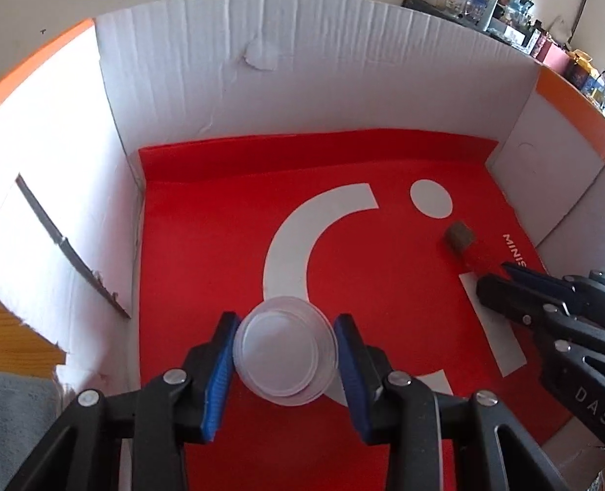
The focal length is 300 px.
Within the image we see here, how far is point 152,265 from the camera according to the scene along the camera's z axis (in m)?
0.136

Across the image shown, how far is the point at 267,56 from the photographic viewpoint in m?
0.124

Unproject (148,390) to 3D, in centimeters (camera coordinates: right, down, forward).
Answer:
(-4.1, 3.9, 6.6)

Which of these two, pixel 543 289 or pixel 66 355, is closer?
pixel 66 355

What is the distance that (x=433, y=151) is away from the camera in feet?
0.651

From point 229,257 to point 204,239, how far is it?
0.057 ft

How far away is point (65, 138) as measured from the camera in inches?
2.85

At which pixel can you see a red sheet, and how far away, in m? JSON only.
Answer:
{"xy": [213, 250], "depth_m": 0.145}

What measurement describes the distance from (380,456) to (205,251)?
12.5 centimetres

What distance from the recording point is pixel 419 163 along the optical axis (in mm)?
201

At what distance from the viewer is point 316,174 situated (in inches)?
7.16

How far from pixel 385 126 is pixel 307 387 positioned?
6.12 inches

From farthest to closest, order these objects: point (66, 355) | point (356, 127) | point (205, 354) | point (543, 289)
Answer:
point (356, 127), point (543, 289), point (205, 354), point (66, 355)

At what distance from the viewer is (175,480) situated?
4.2 centimetres

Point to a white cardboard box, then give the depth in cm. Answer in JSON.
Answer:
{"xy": [198, 69], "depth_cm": 11.8}

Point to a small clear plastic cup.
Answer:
(284,350)

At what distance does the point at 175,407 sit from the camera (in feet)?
0.215

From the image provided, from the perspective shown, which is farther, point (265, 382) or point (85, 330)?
point (265, 382)

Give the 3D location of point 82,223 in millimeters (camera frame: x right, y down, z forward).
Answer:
(-77, -8, 85)

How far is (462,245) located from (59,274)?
0.188 m
